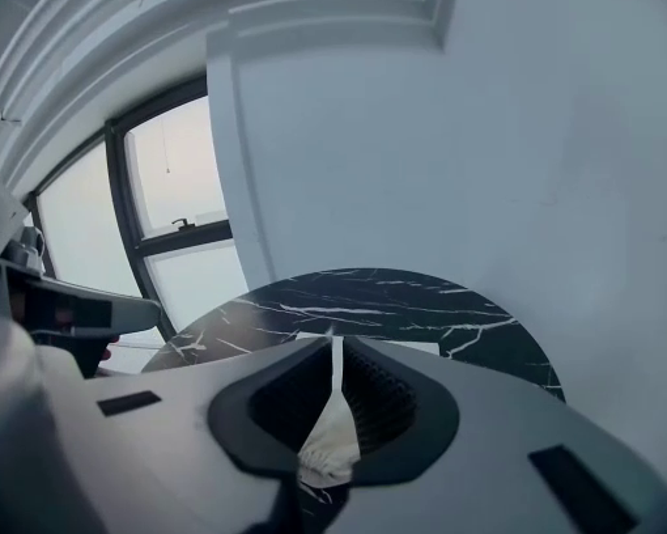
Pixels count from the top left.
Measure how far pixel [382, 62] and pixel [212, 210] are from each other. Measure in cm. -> About 113.7cm.
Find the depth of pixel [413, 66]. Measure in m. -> About 0.537m.
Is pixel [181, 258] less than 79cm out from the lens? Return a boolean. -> False
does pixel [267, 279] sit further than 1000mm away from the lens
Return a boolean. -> False
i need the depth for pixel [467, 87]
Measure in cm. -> About 49.1cm.
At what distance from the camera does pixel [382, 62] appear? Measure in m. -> About 0.531m.
